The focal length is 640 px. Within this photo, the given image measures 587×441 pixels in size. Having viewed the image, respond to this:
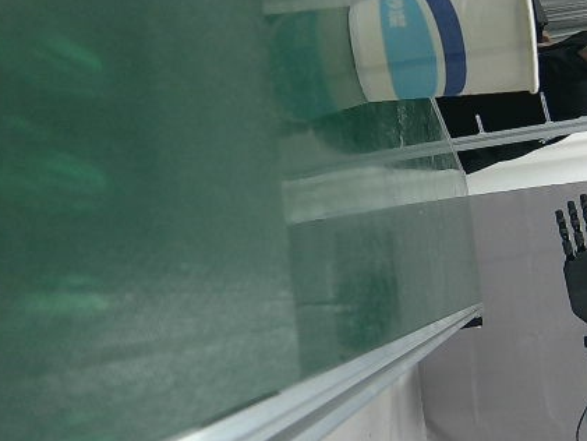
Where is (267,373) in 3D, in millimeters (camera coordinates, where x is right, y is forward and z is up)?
(-7, 168, -39)

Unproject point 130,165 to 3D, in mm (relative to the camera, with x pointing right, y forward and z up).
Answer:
(-29, 117, 10)

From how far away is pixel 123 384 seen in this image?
0.358 feet

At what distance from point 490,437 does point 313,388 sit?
1.557 metres

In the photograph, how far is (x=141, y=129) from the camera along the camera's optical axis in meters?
0.122

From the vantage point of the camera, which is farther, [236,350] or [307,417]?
[307,417]

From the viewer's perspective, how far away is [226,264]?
0.493ft

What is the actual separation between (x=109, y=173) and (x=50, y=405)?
3.8 centimetres

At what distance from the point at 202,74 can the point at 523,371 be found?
159.8cm

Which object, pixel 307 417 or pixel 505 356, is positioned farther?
pixel 505 356

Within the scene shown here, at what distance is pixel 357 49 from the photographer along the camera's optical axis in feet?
1.114

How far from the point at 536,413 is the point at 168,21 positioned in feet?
5.370

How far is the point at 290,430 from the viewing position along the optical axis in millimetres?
181

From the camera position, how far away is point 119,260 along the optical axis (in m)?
0.112

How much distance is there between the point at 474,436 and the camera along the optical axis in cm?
161.0

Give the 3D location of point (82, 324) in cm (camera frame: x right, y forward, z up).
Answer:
(-3.2, 10.1, -1.6)

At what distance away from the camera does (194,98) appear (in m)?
0.144

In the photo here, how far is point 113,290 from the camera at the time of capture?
10.9 cm

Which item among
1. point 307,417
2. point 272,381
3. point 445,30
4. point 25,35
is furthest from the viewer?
point 445,30

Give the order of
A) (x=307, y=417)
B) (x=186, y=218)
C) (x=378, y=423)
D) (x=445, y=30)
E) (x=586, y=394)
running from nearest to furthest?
(x=186, y=218) < (x=307, y=417) < (x=445, y=30) < (x=378, y=423) < (x=586, y=394)

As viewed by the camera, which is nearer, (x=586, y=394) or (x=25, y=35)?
(x=25, y=35)

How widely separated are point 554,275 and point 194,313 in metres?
1.585

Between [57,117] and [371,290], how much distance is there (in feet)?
0.726
